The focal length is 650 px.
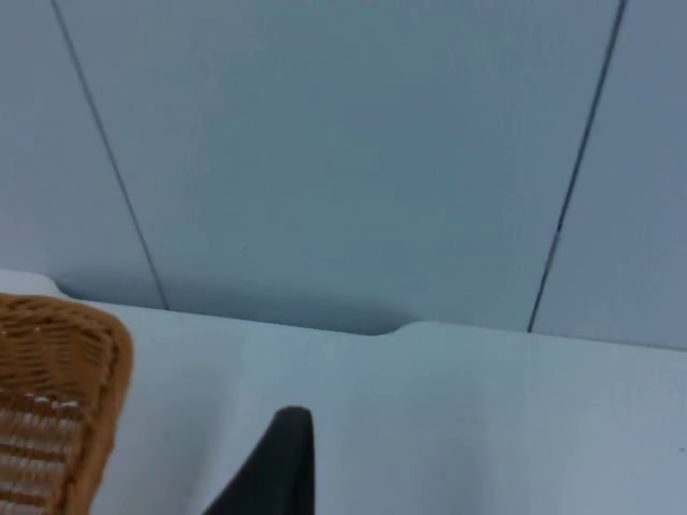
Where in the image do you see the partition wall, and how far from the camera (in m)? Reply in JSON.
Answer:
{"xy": [354, 162], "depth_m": 0.561}

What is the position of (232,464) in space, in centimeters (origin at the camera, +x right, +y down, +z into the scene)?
(-9.9, 16.9, 59.0)

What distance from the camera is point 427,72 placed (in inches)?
19.12

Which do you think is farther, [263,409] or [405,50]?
[263,409]

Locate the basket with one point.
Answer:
(54, 397)

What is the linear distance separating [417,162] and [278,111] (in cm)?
12.2

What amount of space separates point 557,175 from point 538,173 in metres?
0.015

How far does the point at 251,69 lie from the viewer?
0.513 m

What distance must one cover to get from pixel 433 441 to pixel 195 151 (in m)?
0.340

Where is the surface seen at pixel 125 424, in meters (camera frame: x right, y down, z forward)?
(-0.205, 0.140, 0.622)

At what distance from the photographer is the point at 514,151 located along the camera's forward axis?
0.522m

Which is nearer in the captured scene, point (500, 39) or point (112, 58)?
point (500, 39)

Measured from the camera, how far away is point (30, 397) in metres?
0.555

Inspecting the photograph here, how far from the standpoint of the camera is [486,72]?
0.477 metres

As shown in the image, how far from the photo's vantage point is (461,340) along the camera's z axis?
0.683 metres

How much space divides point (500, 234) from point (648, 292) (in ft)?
0.499

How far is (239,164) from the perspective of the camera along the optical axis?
58.9 centimetres

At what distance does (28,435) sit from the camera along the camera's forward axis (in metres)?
0.552

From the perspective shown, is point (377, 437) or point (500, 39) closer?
point (500, 39)
